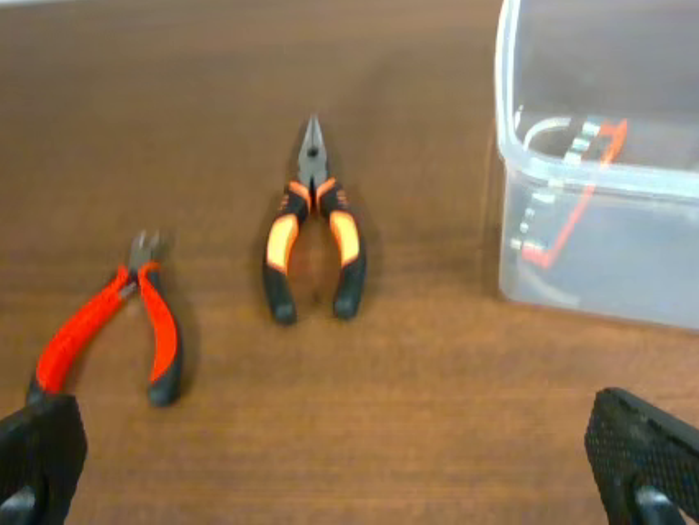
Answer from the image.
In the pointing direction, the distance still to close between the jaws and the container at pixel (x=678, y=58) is 0.259 meters.
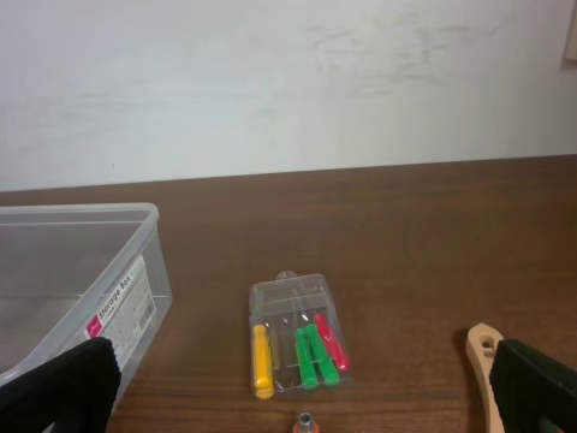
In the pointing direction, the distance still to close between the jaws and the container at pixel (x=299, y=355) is 0.154 meters.
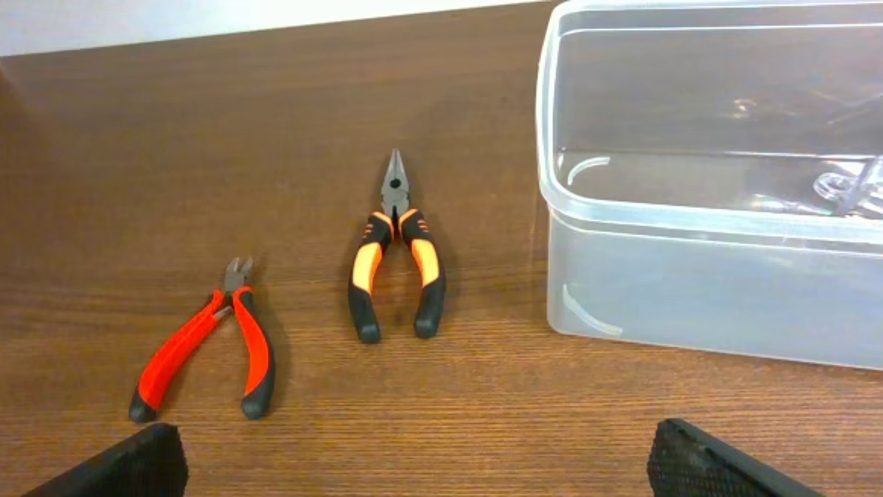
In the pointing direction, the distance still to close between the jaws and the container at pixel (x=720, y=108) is 0.264 meters.
